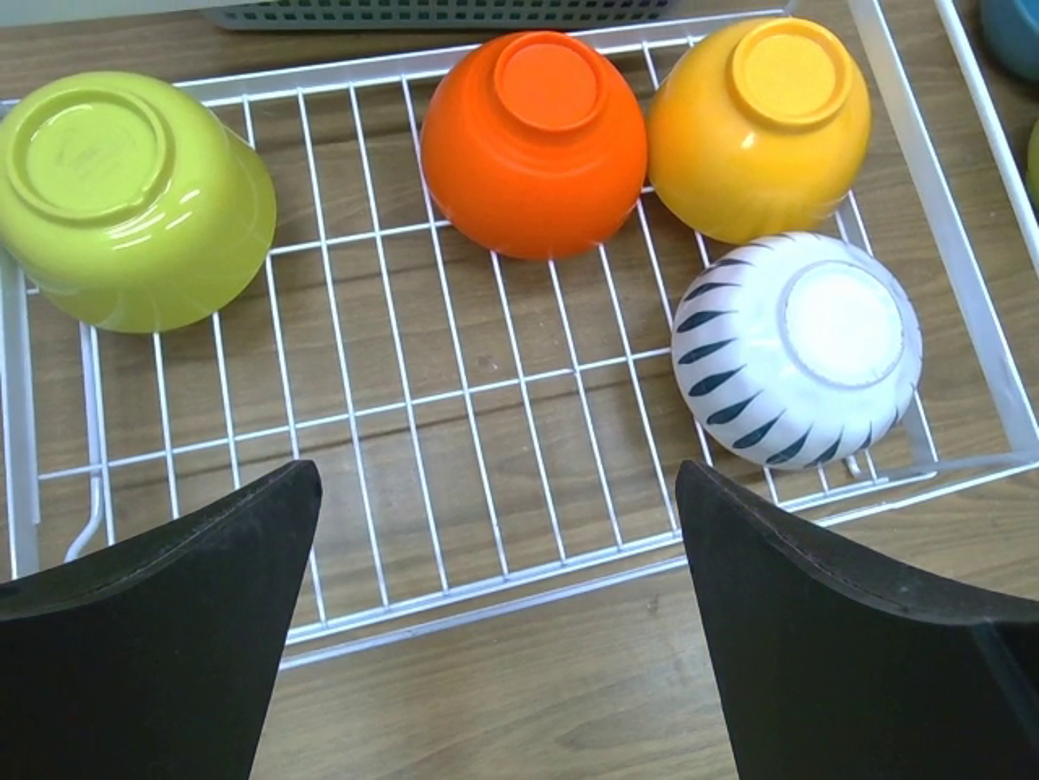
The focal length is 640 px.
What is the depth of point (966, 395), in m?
0.372
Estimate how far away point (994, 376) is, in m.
0.261
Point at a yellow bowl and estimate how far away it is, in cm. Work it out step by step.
Pixel: (138, 220)
Endpoints: (137, 75), (137, 332)
Size in pixels = 332 - 75 = 257 px
Real size: about 10.5 cm
Distance = focal length * real size / size in pixels = 640 * 10.5 / 257 = 26.1 cm
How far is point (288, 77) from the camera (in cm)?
30.5
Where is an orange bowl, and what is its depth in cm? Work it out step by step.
Pixel: (531, 129)
Endpoints: (497, 39), (569, 255)
Size in pixels = sqrt((569 - 497)^2 + (255 - 39)^2) = 228 px
Real size: about 9.9 cm
Distance = focal length * real size / size in pixels = 640 * 9.9 / 228 = 27.8 cm
